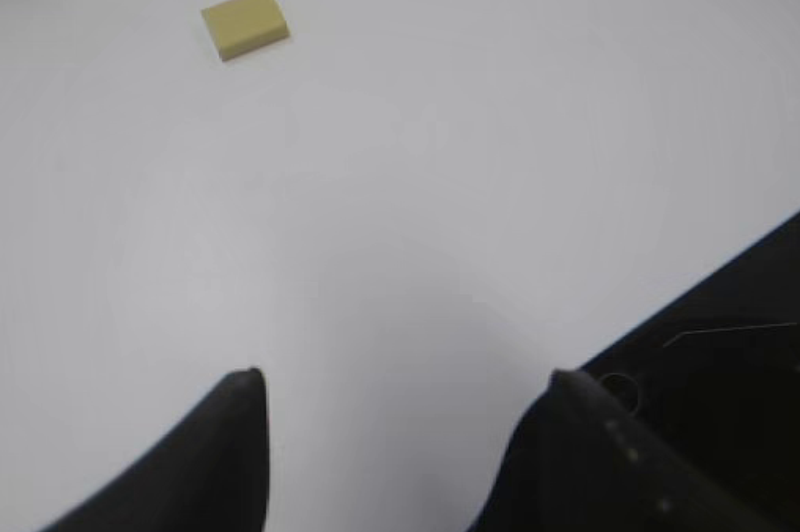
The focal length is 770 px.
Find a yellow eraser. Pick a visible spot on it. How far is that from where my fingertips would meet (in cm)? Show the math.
Where the fingertips would meet: pixel (400, 423), depth ≈ 12.0 cm
Yellow eraser: pixel (248, 22), depth ≈ 33.6 cm
Ahead = object depth − fingertip depth = 33.6 − 12.0 = 21.6 cm
Right of the fingertips ≈ -6.2 cm
Down from the fingertips ≈ -11.7 cm
Total distance = √(ahead² + right² + down²) = √(21.6² + (-6.2)² + (-11.7)²) = 25.3 cm
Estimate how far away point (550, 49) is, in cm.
34.3
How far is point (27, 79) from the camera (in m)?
0.339
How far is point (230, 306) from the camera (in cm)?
31.1
